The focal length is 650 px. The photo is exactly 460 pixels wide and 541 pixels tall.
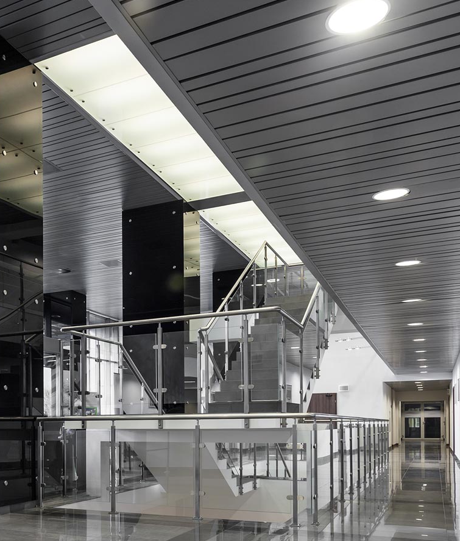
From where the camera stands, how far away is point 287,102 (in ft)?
11.6

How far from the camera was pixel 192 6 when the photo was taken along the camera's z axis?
8.88ft

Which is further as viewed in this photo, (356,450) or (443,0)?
(356,450)

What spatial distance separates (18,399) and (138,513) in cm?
167

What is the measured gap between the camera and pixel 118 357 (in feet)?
25.9

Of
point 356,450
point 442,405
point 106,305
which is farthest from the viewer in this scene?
point 442,405

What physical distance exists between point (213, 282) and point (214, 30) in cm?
1209

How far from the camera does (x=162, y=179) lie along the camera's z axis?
9.89m

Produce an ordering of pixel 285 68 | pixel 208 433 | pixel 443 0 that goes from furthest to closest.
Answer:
pixel 208 433, pixel 285 68, pixel 443 0

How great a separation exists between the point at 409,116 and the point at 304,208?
172 centimetres

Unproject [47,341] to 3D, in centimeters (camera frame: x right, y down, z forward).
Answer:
(-207, 80, 734)

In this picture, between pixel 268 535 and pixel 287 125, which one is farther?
pixel 268 535

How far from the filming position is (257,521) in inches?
237

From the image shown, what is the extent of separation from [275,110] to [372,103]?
0.54m

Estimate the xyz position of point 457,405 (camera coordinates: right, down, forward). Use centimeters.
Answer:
(632, 373, 1800)

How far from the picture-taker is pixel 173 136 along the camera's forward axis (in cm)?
868

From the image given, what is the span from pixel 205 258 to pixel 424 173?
986 centimetres

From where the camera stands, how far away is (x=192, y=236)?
11125mm

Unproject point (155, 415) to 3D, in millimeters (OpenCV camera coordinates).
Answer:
(-828, 1601, 7173)

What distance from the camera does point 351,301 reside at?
9.68 m

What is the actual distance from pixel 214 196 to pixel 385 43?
814cm

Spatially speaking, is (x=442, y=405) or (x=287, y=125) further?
(x=442, y=405)

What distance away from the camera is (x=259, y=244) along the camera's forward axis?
14587 mm
